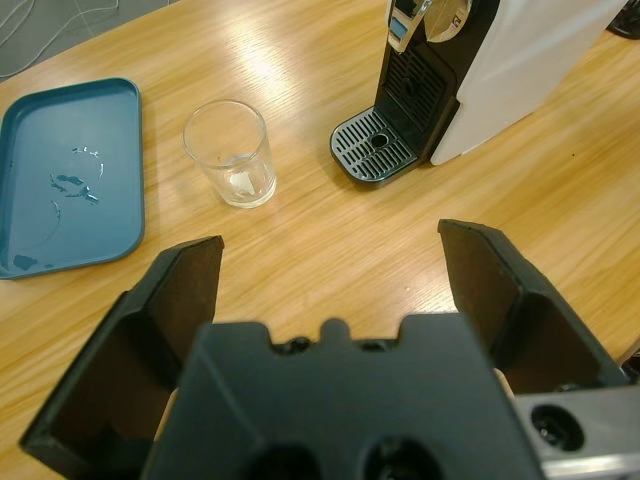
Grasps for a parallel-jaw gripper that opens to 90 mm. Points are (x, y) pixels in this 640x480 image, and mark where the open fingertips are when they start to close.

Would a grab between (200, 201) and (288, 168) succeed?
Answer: No

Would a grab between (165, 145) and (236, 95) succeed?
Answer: No

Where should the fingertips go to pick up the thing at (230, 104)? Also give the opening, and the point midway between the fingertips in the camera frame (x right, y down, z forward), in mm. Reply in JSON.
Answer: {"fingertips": [[186, 167], [275, 134]], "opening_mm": 90, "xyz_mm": [-91, -105, 286]}

